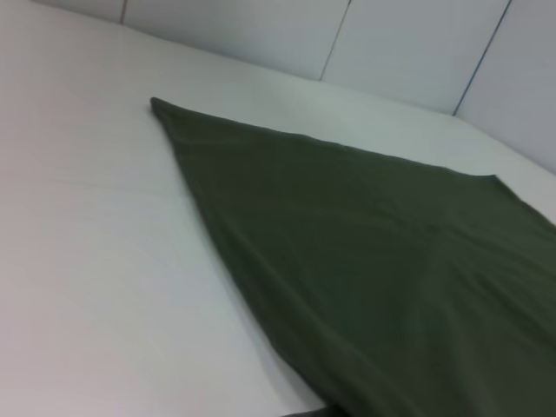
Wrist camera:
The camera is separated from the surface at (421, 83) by 46.4 in.
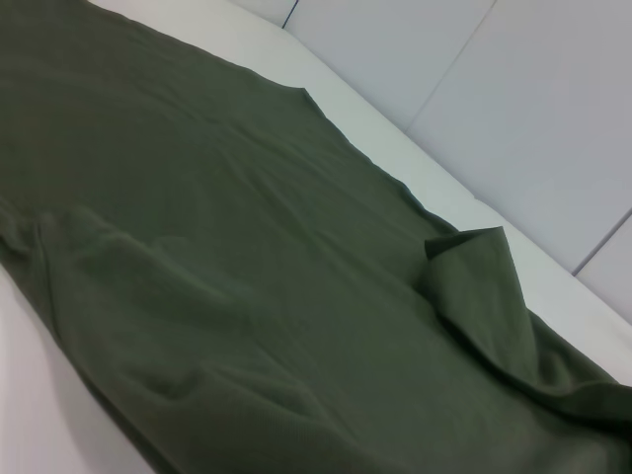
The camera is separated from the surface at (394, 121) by 44.1 in.
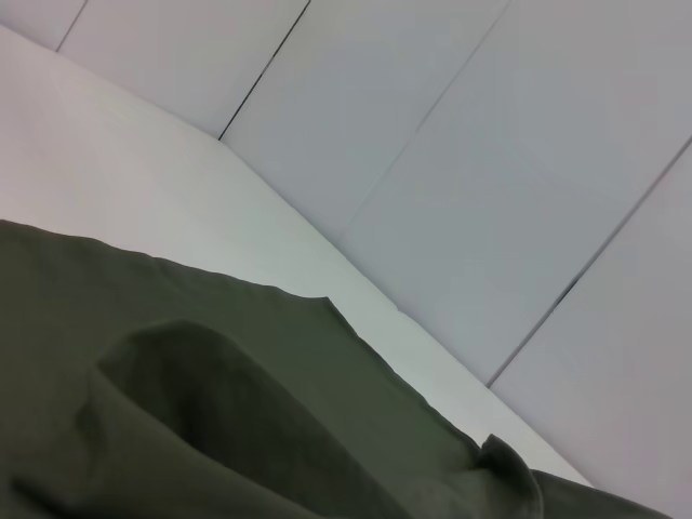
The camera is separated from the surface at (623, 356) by 36.1 in.
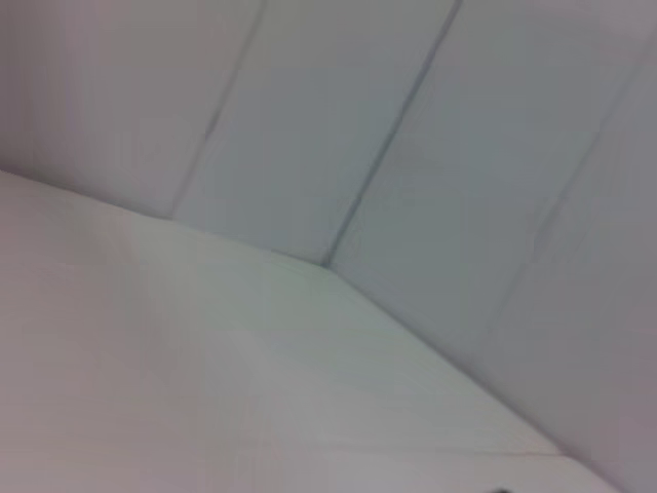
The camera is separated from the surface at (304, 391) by 25.3 in.
